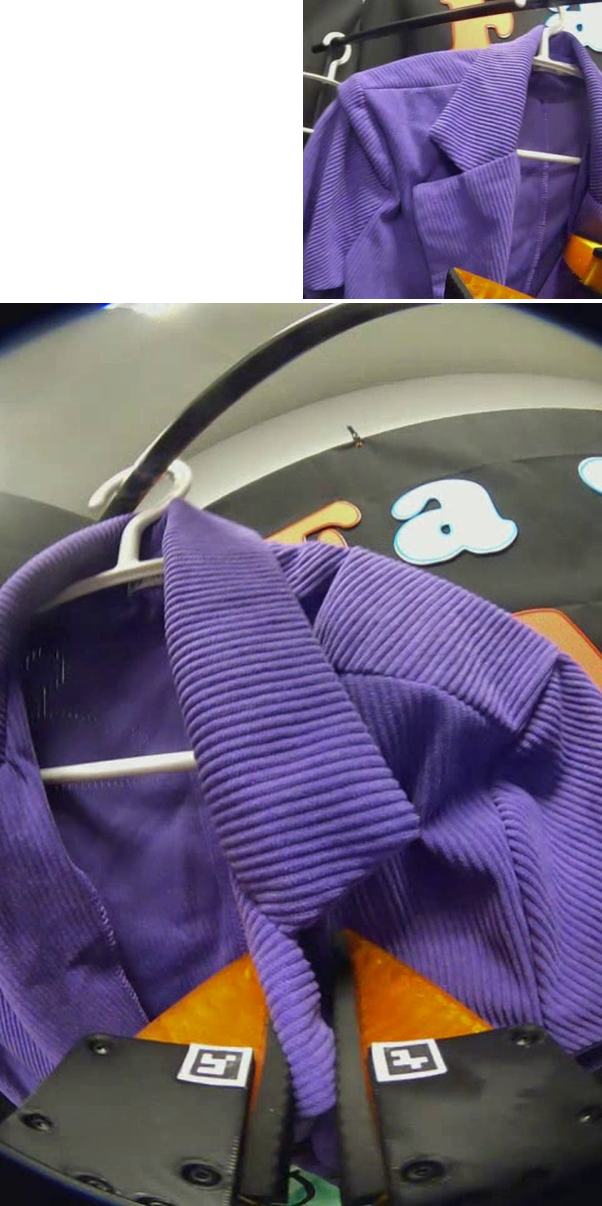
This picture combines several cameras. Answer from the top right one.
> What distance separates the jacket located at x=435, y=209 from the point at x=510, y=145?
8.3 cm
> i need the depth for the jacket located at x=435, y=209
25.4 cm
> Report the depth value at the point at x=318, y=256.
23.1 cm
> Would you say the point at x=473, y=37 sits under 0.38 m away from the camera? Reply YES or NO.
NO
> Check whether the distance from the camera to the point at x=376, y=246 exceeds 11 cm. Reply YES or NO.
YES
